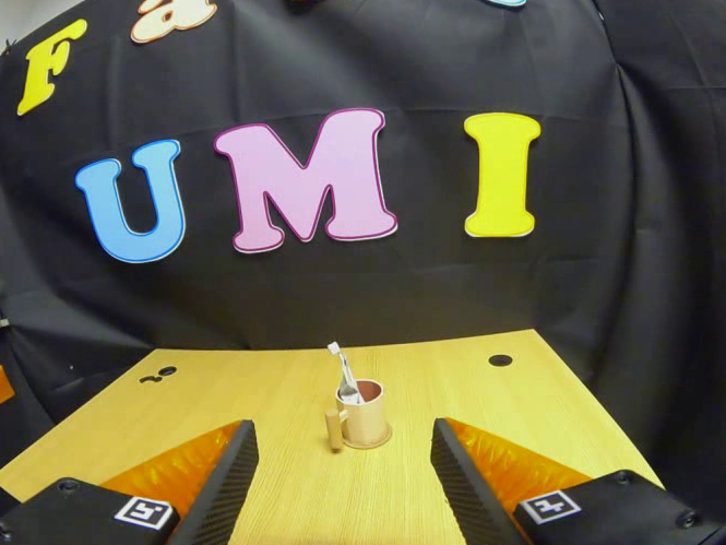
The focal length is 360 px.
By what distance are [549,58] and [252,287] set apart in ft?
3.187

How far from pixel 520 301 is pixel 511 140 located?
1.457 feet

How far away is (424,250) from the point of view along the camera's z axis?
2.546 feet

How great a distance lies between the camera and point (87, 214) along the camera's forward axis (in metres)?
0.695

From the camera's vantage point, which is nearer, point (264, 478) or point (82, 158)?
point (264, 478)

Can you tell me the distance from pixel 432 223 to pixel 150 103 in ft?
2.397

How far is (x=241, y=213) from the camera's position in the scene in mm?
721

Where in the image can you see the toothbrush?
(342,369)

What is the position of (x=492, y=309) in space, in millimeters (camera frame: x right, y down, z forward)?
(328, 105, 839)

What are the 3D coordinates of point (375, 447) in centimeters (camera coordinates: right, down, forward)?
(2.5, 32.9, 51.9)

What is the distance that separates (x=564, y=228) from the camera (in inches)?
29.24

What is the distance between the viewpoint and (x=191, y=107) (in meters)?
0.629

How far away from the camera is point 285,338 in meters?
0.888

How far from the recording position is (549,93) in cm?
63.1

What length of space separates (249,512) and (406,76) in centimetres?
93.6

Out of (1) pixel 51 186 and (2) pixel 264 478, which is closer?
(2) pixel 264 478

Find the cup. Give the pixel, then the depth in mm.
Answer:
(366,414), 512 mm

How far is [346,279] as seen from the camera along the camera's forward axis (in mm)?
798

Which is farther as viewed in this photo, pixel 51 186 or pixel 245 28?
pixel 51 186
